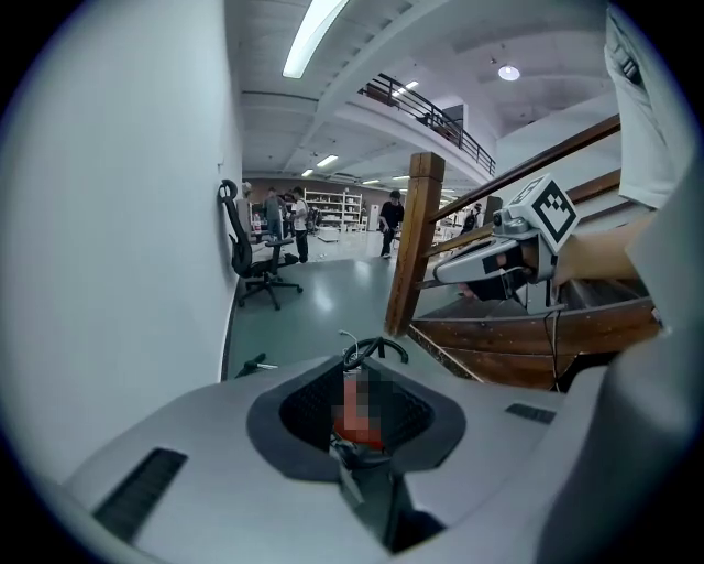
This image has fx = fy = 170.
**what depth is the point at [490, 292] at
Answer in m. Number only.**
0.197

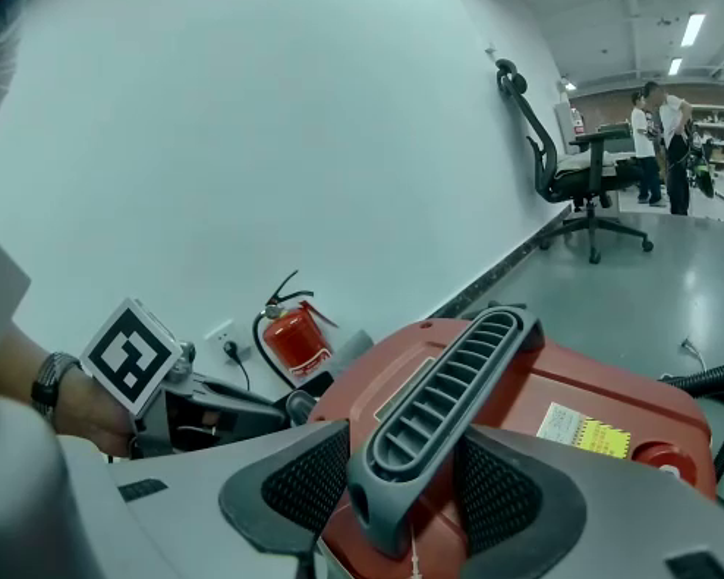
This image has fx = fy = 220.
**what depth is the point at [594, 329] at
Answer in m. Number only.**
0.491

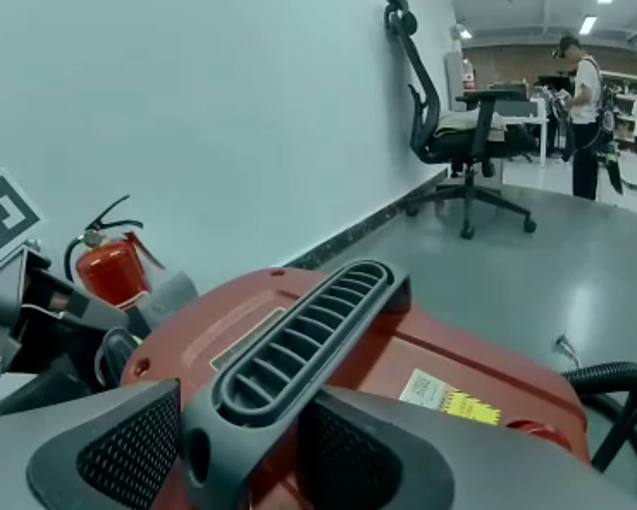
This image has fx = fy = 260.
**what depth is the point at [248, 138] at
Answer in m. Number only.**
0.696

